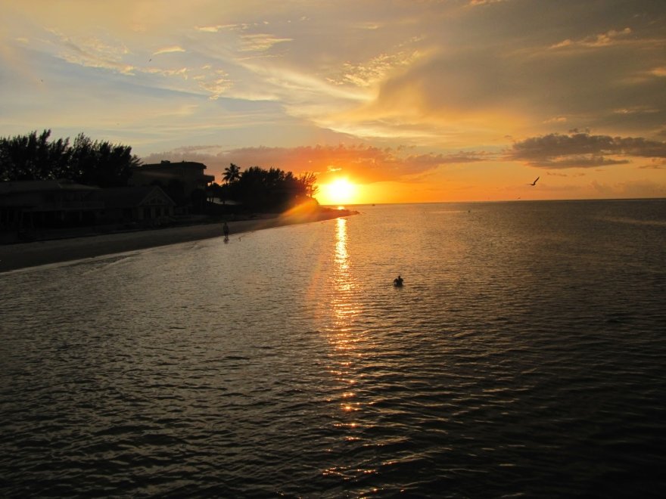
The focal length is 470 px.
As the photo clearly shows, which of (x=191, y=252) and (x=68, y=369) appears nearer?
(x=68, y=369)

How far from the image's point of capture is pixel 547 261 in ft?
153

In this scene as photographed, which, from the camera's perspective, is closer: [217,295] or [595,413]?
[595,413]

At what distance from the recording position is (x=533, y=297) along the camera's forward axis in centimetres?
2892

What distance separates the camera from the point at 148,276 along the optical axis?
3969 cm

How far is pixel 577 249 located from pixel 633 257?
28.8 feet

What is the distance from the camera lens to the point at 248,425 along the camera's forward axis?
12430mm

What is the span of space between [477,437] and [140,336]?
15.5 meters

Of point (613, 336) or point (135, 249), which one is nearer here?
point (613, 336)

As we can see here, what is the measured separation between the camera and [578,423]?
12.4 m

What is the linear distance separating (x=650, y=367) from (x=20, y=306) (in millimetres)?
31451

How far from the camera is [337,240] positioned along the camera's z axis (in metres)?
79.6

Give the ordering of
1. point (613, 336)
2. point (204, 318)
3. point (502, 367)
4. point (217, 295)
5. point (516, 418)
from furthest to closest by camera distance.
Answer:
point (217, 295), point (204, 318), point (613, 336), point (502, 367), point (516, 418)

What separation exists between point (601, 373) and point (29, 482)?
16.6 meters

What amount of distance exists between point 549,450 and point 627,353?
9173mm

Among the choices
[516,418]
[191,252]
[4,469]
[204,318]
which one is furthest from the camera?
[191,252]

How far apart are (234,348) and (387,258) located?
3428 centimetres

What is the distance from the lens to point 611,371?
16078 millimetres

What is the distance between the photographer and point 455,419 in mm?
12586

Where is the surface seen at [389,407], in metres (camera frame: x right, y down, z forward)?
(1.62, 4.52, 13.48)

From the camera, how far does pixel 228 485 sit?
9.80 m

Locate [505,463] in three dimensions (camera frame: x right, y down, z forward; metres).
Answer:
(3.85, 4.80, 10.52)

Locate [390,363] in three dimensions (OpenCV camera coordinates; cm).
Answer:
(208, 414, 1711)
